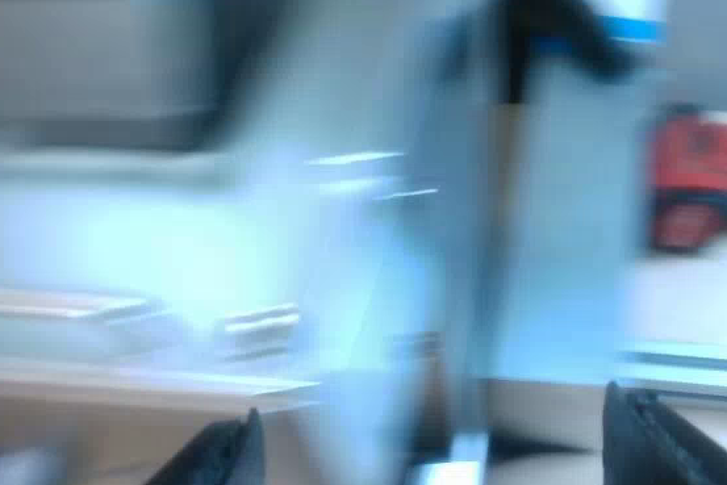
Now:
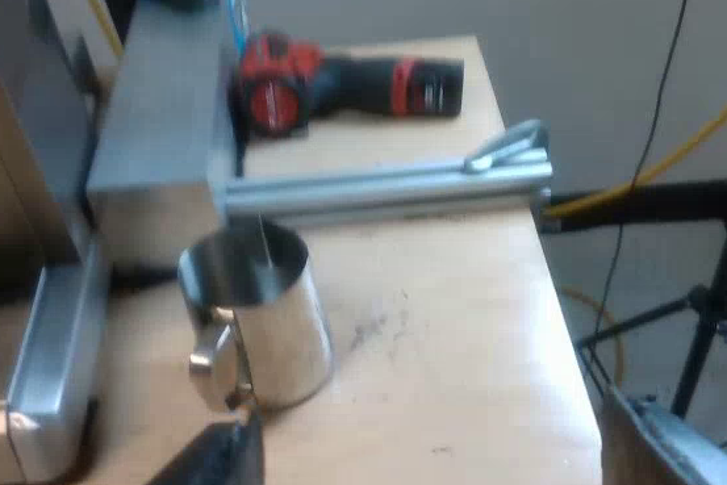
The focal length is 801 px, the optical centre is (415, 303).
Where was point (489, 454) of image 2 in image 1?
out of view
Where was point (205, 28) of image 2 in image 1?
[617, 111]
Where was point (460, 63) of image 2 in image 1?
out of view
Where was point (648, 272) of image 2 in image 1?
out of view
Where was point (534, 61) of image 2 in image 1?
out of view
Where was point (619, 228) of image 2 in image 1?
out of view
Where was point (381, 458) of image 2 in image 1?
out of view
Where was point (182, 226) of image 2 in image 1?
[581, 420]
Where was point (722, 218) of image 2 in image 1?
out of view
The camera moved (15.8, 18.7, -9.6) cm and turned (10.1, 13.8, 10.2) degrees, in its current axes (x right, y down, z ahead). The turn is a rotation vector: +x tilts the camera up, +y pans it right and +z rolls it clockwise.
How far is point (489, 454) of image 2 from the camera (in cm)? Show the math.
Same point in image 1: out of view, so can't triangulate
Depth ≈ 45.5 cm
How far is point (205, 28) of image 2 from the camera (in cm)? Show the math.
Same point in image 1: (617, 111)
Lens distortion: small
Corrected for the turn = (617, 111) rotated by (-10.1, -13.8, -10.2) degrees = (395, 245)
Disparity in y = 245 - 28 = 217 px
Pixels from centre = 245 - 303 = -58 px
Depth = (focal length * move down - pixels from centre * move ahead) / disparity = (801 * 18.7 - (-58) * (-9.6)) / 217 = (14978.7 - 556.8) / 217 = 14421.9 / 217 = 66.5 cm
